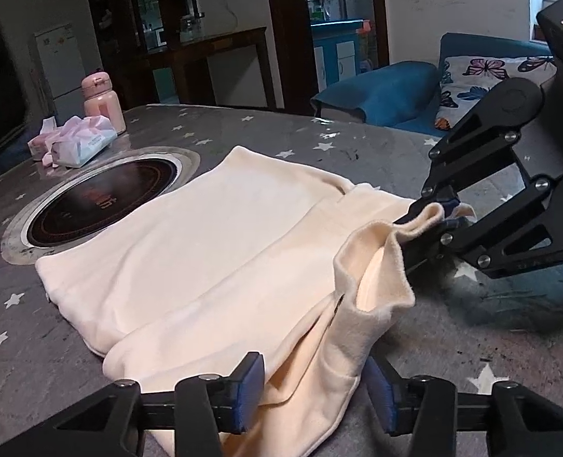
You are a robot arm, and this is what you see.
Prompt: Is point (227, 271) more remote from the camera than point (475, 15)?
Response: No.

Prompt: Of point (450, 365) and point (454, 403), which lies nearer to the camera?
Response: Point (454, 403).

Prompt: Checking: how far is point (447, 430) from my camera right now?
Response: 2.7 inches.

